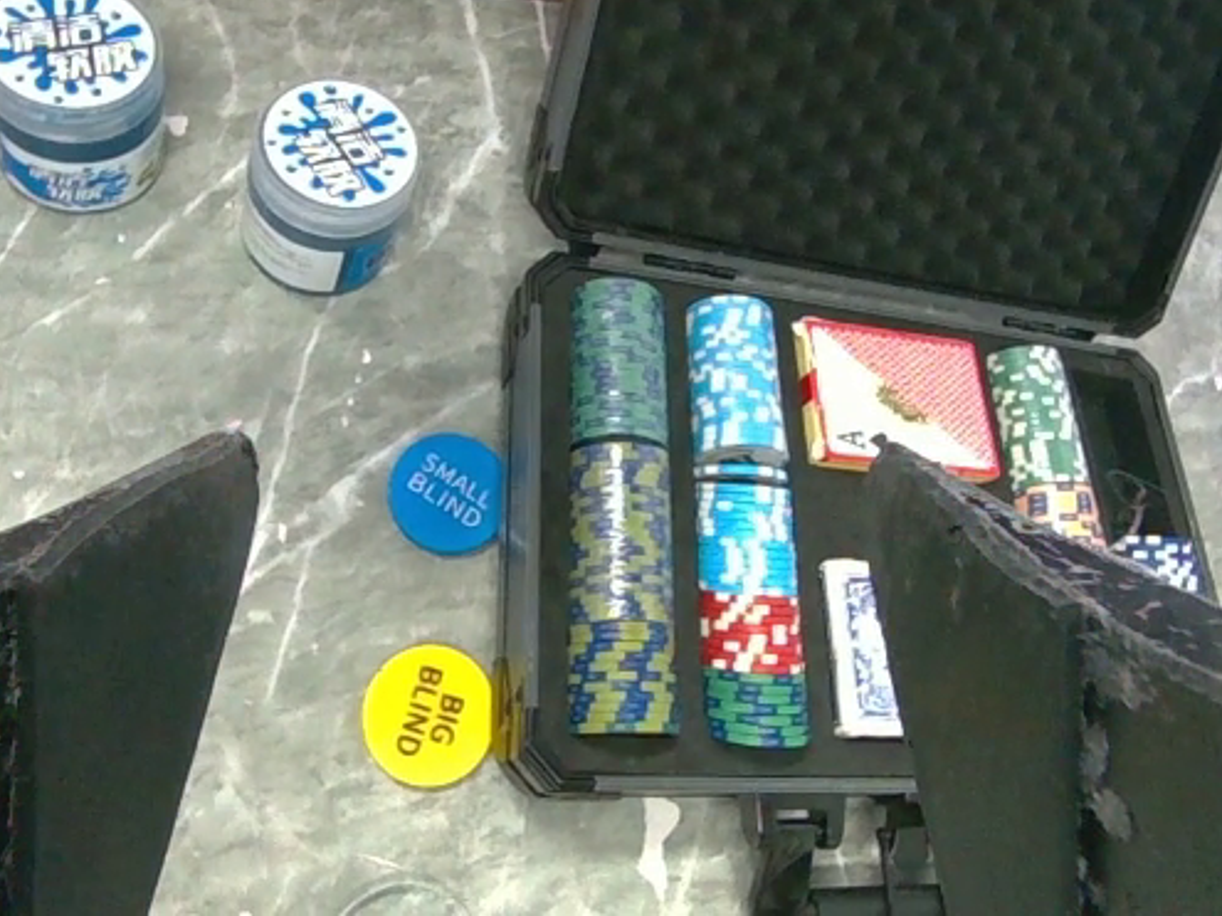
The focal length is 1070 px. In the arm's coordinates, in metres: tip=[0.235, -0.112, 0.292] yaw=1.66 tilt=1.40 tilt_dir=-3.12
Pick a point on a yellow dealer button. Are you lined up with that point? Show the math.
Yellow dealer button: pixel (428, 692)
Going straight down, the gripper lands at: (294, 726)
Offset right in the image ≈ 0.047 m
Offset up in the image ≈ 0.015 m
Image right, in the arm's axes = (cos(yaw), sin(yaw)) = (cos(1.66), sin(1.66)) = (-0.089, 0.996)
Image up, in the arm's axes = (-sin(yaw), cos(yaw)) = (-0.996, -0.089)
Move = offset right × image right + offset up × image up = 0.047 × (-0.089, 0.996) + 0.015 × (-0.996, -0.089) = (-0.019, 0.045) m
Target = tip + move = (0.235, -0.112) + (-0.019, 0.045) = (0.216, -0.067) m
Length of the move = √((-0.019)² + 0.045²) = 0.049 m
Lined up (within 0.02 m)? 0.049 ≥ 0.02, so no
